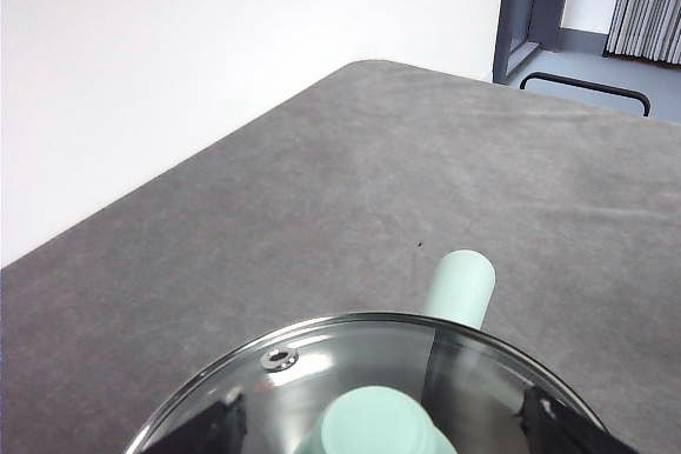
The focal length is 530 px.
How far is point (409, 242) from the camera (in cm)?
47.8
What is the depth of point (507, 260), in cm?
46.2
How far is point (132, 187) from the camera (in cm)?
53.5
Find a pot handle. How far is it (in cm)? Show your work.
Location: (463, 280)
Edge pixels: (433, 278), (491, 296)
Apparent size = √((491 − 433)² + (296 − 278)²) = 61 px
Actual size ≈ 3.0 cm
Depth = focal length × actual size / apparent size = 530 × 3.0 / 61 = 26.1 cm
